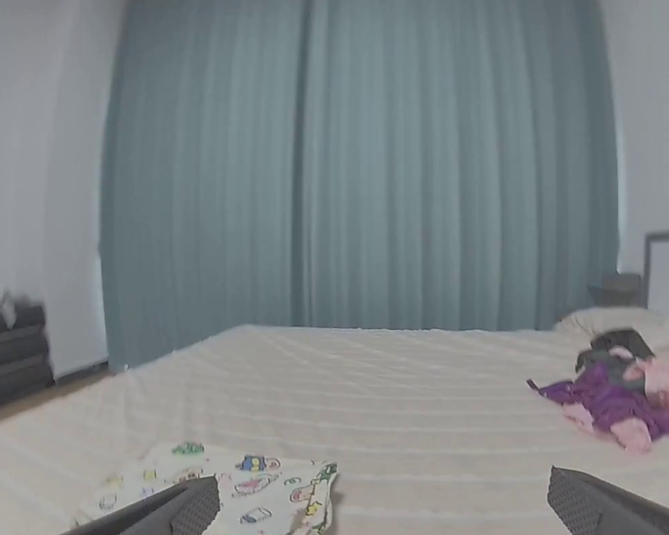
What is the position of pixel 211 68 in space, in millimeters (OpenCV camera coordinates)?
(-799, -1267, 2069)

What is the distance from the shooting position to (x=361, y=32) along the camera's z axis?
184.4cm

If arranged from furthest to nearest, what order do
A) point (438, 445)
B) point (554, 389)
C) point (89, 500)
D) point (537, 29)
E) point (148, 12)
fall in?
point (148, 12)
point (537, 29)
point (554, 389)
point (438, 445)
point (89, 500)

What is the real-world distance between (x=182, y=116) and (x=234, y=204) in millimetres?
722

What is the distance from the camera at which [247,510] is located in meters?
0.346

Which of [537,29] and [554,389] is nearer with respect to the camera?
[554,389]

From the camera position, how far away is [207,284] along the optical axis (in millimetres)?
2074

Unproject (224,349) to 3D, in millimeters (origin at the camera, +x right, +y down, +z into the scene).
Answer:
(-415, 296, 1266)

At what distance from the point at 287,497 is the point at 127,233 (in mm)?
2334

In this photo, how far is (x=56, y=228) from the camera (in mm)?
1968

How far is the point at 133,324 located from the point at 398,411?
2157 mm

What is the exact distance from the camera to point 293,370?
0.985 m

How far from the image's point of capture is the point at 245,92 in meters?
2.010

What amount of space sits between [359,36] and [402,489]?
2.171m

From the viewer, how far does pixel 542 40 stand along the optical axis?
1.602m

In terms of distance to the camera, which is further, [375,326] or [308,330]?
[375,326]

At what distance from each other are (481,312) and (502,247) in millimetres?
354

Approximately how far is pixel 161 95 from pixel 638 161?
9.263 ft

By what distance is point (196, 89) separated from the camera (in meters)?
2.089

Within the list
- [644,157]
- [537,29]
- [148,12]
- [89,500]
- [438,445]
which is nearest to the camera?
[89,500]

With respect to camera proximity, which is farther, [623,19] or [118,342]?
[118,342]

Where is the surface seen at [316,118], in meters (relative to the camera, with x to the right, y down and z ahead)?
(-0.107, -0.824, 1.901)

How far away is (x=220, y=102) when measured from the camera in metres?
2.047
